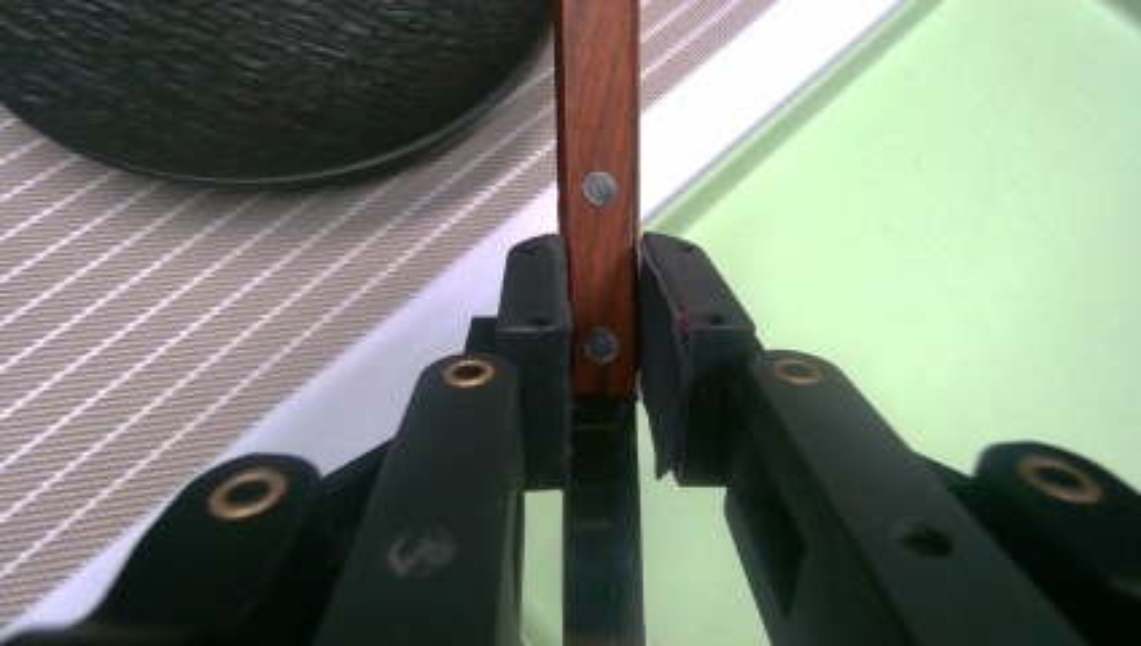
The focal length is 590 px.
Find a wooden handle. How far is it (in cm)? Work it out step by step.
Position in the image: (587, 146)
Edge pixels: (561, 199), (636, 199)
Apparent size = 636 - 561 = 75 px
Real size ≈ 1.3 cm
Distance from the camera = focal length × real size / apparent size = 590 × 1.3 / 75 = 10.2 cm
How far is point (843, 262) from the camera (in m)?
0.213
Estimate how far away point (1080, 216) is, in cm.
23.1
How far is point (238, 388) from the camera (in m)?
0.178
